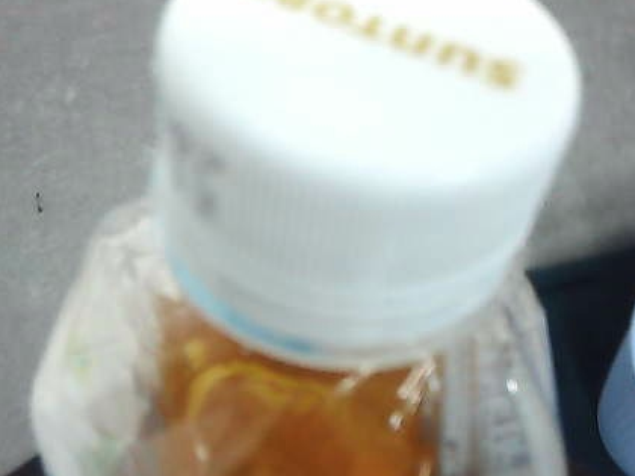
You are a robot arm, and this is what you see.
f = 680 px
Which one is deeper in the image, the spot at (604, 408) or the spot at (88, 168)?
The spot at (88, 168)

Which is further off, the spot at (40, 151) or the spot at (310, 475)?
The spot at (40, 151)

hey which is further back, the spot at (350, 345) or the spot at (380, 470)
The spot at (350, 345)

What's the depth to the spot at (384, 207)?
Roughly 210 mm

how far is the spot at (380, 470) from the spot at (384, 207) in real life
Roughly 132 mm

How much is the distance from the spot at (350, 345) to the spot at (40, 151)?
Roughly 331 mm

